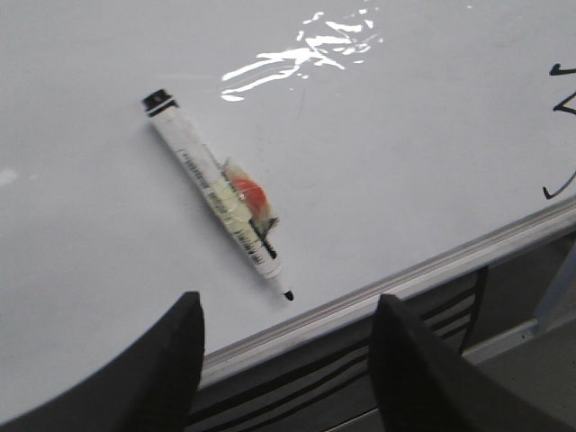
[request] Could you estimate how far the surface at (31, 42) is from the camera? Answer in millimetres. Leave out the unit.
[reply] 218
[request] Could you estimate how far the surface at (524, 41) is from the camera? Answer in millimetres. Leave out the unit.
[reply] 268
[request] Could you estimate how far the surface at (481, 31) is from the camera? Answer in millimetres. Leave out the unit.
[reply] 261
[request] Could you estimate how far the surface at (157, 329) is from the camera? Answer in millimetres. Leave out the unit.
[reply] 90
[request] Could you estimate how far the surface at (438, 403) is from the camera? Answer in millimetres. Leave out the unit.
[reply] 73
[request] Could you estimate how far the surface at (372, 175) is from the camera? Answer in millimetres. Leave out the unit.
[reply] 271
